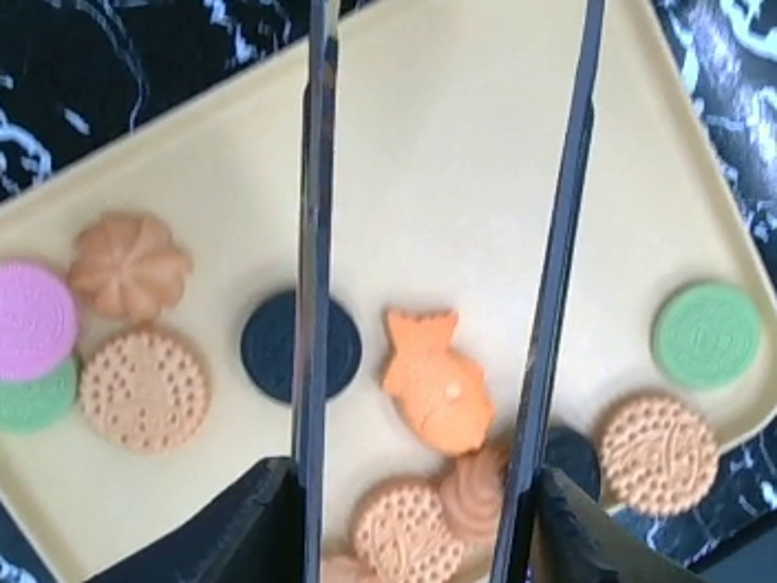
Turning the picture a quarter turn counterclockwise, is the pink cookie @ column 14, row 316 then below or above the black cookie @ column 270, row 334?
Below
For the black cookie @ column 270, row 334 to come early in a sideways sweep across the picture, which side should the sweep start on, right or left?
Left
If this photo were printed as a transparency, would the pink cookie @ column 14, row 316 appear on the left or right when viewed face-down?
Right
